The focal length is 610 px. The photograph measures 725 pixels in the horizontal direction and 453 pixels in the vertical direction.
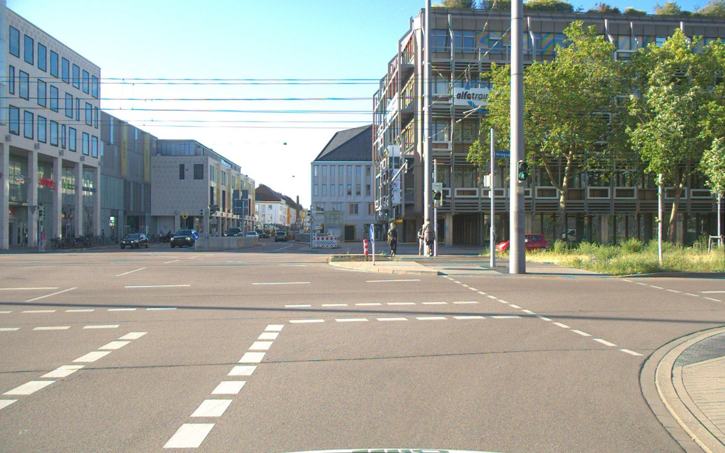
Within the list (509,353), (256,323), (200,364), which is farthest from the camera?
(256,323)

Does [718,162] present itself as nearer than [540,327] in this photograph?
No

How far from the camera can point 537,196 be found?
55776 millimetres

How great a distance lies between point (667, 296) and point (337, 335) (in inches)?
340

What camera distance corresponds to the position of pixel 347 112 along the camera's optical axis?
23331mm

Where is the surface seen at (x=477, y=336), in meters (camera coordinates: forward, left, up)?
(8.46, -1.51, -1.51)

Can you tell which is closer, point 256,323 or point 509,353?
point 509,353

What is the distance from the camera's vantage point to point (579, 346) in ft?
26.0

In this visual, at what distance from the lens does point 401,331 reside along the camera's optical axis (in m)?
8.80

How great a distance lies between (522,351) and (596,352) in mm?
941

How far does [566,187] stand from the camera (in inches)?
2033

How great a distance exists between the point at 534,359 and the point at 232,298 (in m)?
7.21

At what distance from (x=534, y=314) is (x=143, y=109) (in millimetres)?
17567

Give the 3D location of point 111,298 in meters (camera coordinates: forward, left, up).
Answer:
(12.29, 5.18, -1.46)

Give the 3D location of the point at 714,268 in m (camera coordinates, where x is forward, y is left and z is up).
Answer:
(18.76, -10.65, -1.34)

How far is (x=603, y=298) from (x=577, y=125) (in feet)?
118

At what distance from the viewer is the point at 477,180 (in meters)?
56.4

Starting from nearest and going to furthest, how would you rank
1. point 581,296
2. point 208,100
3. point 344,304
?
point 344,304
point 581,296
point 208,100

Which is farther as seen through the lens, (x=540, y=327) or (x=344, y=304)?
(x=344, y=304)

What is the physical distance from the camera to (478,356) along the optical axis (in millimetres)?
7212

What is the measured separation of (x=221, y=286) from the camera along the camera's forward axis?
47.8ft

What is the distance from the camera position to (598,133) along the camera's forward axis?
47071 mm

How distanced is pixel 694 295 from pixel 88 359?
12.5 metres
